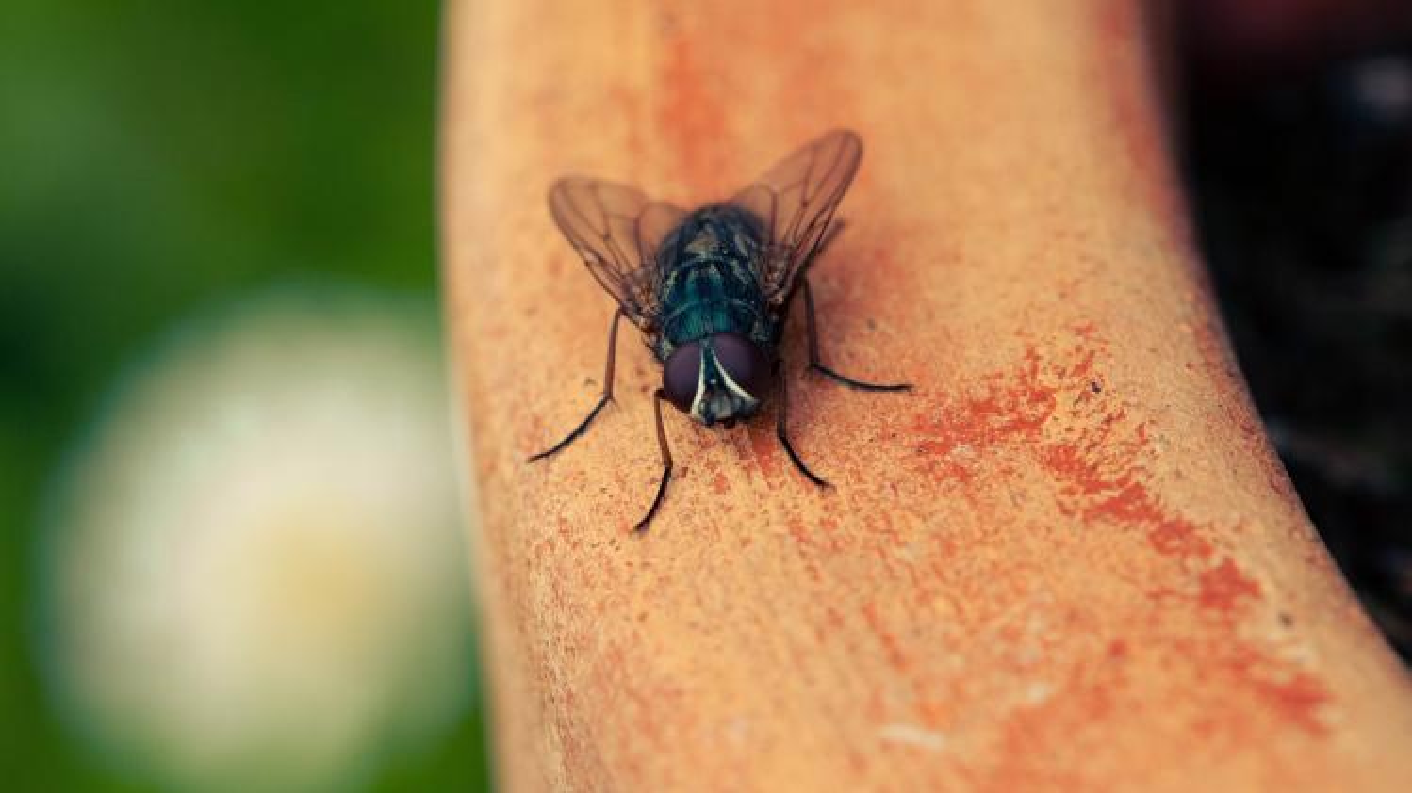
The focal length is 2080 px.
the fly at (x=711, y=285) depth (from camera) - 5.8cm
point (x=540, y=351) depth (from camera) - 5.3cm
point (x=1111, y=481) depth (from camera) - 4.6cm
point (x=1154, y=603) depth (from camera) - 4.3cm
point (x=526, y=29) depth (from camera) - 5.9cm
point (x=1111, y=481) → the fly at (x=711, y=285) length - 1.6cm
